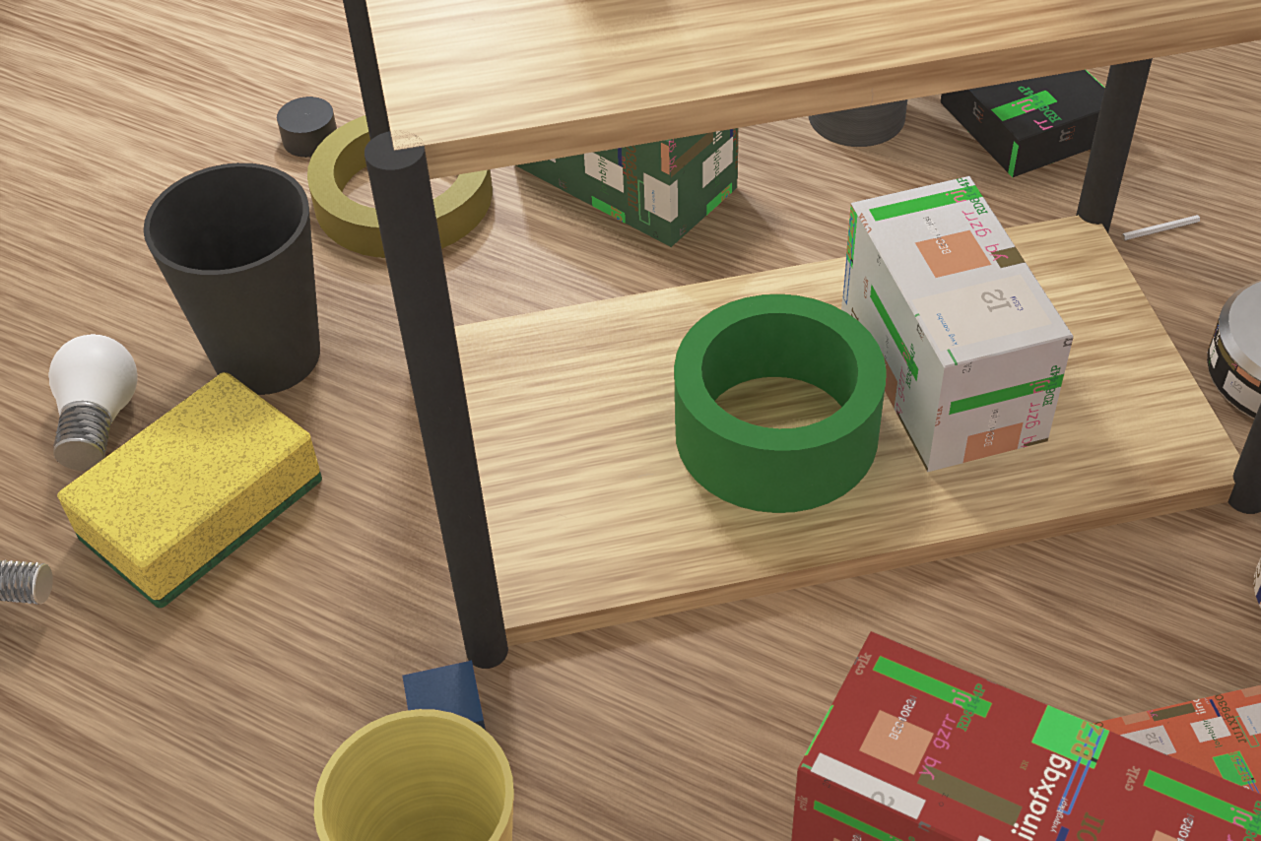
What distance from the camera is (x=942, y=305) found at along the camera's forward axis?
0.79 meters

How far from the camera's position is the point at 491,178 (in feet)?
3.23

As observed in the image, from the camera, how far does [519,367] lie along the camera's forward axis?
874 millimetres

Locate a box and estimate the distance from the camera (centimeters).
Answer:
(1030,118), 96.9 centimeters

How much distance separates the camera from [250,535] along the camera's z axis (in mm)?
823

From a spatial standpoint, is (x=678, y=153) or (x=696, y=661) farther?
(x=678, y=153)

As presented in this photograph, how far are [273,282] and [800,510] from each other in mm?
284

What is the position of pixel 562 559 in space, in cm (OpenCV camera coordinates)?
(-3.3, 6.7, 79.2)

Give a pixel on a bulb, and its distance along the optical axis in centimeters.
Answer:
(89, 397), 84.4 centimeters

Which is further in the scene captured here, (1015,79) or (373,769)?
(373,769)

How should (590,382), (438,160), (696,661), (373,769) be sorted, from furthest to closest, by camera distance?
(590,382)
(696,661)
(373,769)
(438,160)

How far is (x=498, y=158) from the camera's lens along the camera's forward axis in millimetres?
558

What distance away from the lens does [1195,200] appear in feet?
3.16

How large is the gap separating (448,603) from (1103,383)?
0.35m

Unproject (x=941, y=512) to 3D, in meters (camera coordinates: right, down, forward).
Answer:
(0.151, 0.045, 0.803)

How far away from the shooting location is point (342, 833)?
2.077 feet

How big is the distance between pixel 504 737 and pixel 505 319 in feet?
0.82

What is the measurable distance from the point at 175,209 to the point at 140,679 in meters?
0.24

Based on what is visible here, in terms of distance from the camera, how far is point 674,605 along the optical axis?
0.78m
